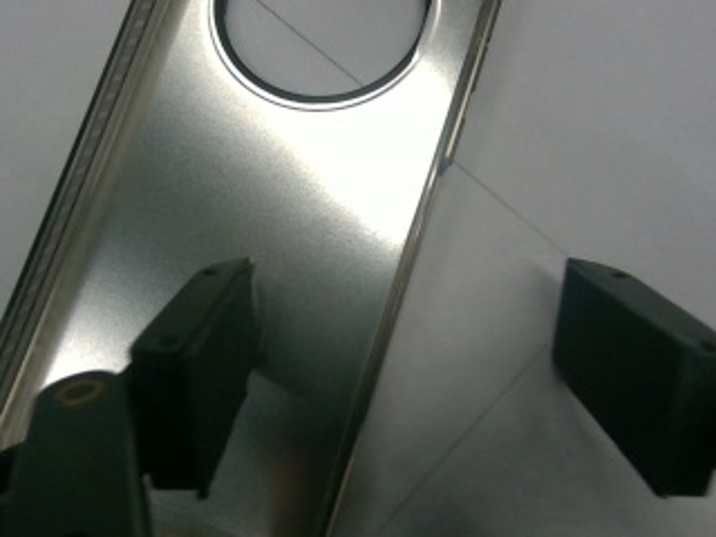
Tell me the distance between the surface at (117, 104) and the surface at (153, 403). In centimeters, please.
around 9 cm
So is the surface at (117, 104) further from the camera than 5 cm, would you say?
yes
What depth would a depth sensor at the camera report for the surface at (309, 30)? In centimeters, please.
around 12 cm
which of the surface at (121, 233) and the surface at (153, 403) does the camera see from farther away
the surface at (121, 233)
How far off is the surface at (318, 475) from whoever took this picture? In centimeters, please.
around 10 cm
Estimate the camera's range to the surface at (323, 39). In centimeters, please.
around 12 cm
If I'm looking through this camera, how far away is the surface at (238, 34)? In centimeters, please.
around 12 cm
